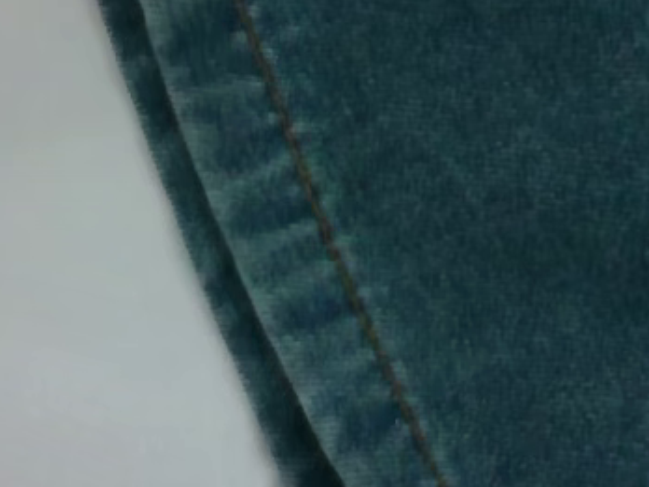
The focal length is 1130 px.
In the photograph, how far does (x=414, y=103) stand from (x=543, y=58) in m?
0.022

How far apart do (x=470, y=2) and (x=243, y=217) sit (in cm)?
5.3

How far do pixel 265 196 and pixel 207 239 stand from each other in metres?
0.013

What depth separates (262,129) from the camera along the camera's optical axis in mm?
198

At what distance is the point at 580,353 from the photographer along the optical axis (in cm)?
19.9

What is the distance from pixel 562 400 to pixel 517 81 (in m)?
0.055

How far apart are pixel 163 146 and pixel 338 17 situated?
0.038 metres

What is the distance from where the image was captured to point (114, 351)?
0.663ft

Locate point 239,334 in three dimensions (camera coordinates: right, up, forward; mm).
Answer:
(-15, -16, 201)

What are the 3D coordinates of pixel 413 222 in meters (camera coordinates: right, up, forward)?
(0.015, 0.004, 0.197)

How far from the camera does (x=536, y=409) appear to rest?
0.655 feet

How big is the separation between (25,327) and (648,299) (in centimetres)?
10.8

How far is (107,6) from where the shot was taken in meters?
0.200

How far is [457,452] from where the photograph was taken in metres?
0.200

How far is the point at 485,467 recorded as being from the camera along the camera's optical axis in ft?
0.656

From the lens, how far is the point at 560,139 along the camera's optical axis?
193 millimetres

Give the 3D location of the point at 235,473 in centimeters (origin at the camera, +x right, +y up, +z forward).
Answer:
(-1.6, -4.1, 20.3)

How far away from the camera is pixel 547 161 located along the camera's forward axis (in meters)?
0.193
